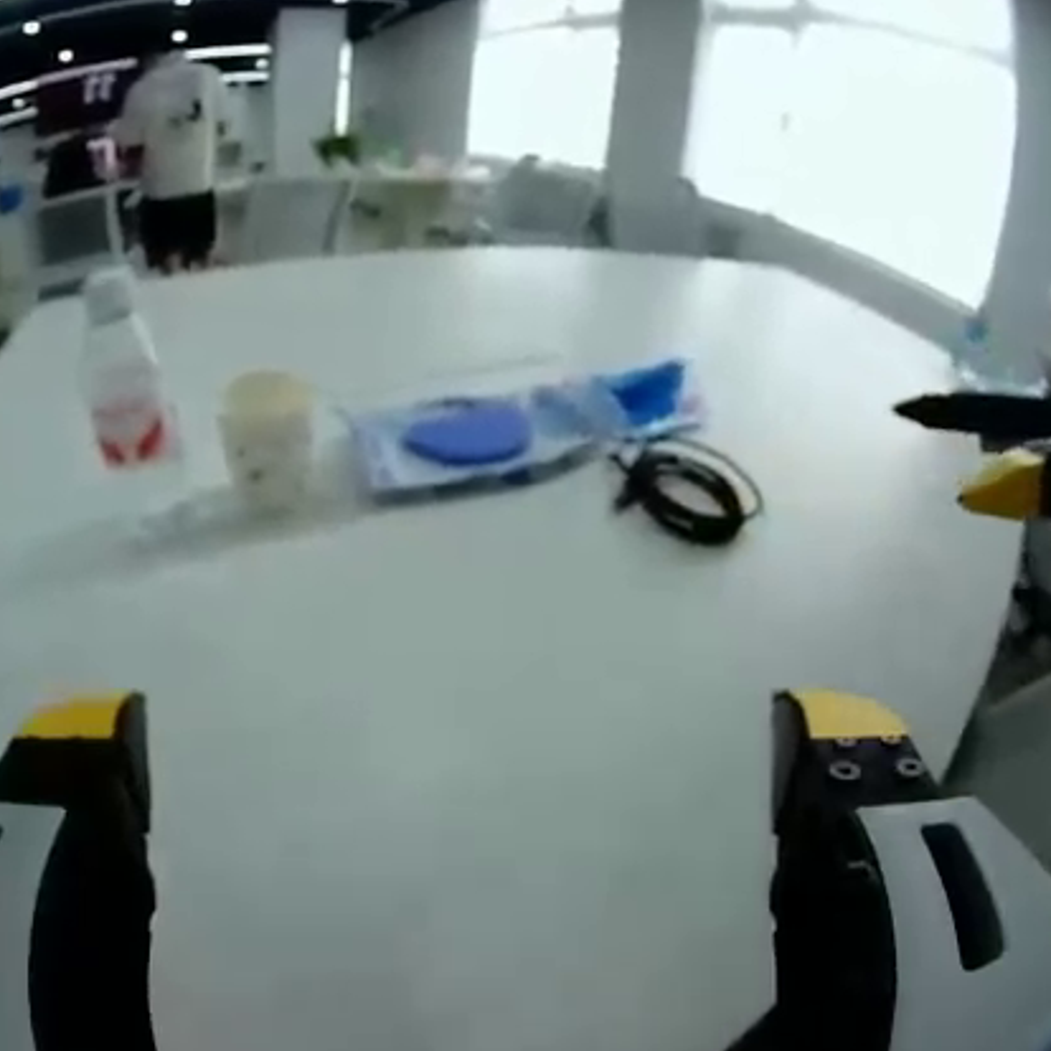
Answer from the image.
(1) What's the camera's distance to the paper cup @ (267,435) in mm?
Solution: 316 millimeters
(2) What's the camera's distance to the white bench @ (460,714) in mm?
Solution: 243 millimeters
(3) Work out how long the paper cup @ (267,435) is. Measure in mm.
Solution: 93 millimeters
